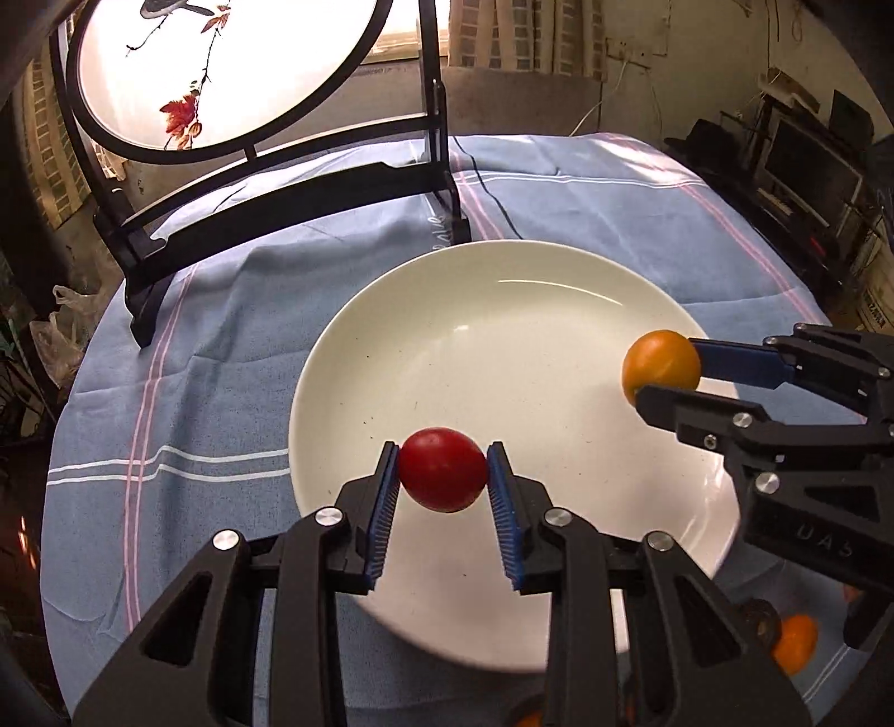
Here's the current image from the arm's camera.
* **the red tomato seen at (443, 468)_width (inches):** 1.3
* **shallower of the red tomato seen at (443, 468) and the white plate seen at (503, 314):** red tomato
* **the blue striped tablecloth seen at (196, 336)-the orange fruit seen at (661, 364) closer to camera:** orange fruit
